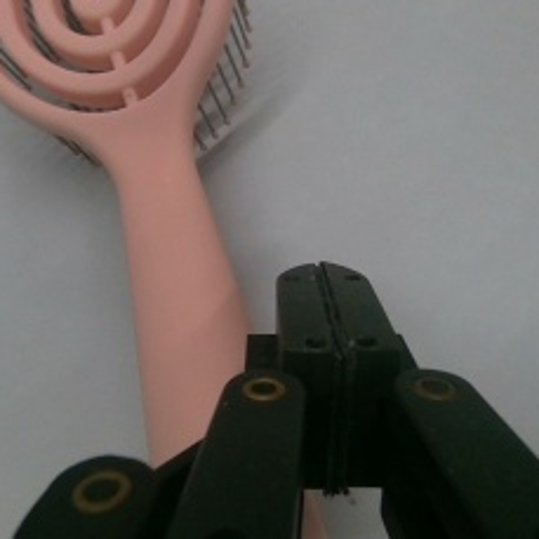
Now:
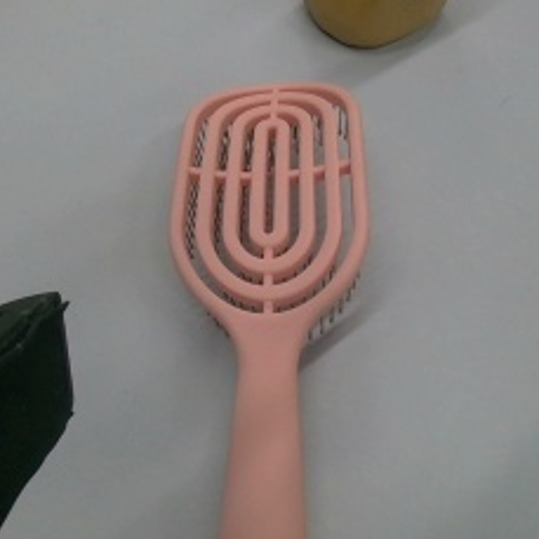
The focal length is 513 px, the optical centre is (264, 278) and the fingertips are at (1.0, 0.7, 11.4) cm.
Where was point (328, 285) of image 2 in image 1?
[196, 35]
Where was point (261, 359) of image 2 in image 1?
[142, 168]
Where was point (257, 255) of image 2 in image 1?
[93, 32]
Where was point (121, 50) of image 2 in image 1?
out of view
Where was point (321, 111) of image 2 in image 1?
out of view
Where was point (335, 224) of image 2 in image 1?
out of view
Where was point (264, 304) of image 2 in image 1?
[124, 94]
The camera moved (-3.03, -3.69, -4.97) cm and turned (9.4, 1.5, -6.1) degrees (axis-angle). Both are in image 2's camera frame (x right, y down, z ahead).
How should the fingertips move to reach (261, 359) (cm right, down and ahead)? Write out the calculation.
Same point in image 1: (142, 168)
Lens distortion: small
With the camera's turn undone = (142, 168) rotated by (-9.4, -1.5, 6.1) degrees = (139, 240)
Shift in x = 139 - 261 = -122 px
Pixels from centre = 139 - 264 = -125 px
Depth = (focal length × move right - pixels from centre × move ahead) / shift = (513 × (-3.03) - (-125) × (-4.97)) / (-122) = (-1554.39 - 621.25) / (-122) = -2175.64 / (-122) = 17.8 cm
Right of the camera = (x - centre x) × depth / focal length = (261 - 264) × 17.8 / 513 = -0.1 cm
Down from the camera = (y - centre y) × depth / focal length = (359 - 278) × 17.8 / 513 = 2.8 cm
Offset = (right, down, depth) - fingertips = (-0.1, 2.8, 17.8) - (1.0, 0.7, 11.4) = (-1.1, 2.1, 6.4) cm
Is that point where the fingertips would close? no
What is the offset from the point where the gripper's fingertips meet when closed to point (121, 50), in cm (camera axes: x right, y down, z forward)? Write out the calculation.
Same point in image 1: out of view, so can't triangulate
Depth ≈ 27.9 cm
Right of the camera = (x - centre x) × depth / focal length = (121 - 264) × 27.9 / 513 = -7.8 cm
Down from the camera = (y - centre y) × depth / focal length = (50 - 278) × 27.9 / 513 = -12.4 cm
Offset = (right, down, depth) - fingertips = (-7.8, -12.4, 27.9) - (1.0, 0.7, 11.4) = (-8.8, -13.1, 16.5) cm
Is that point where the fingertips would close? no
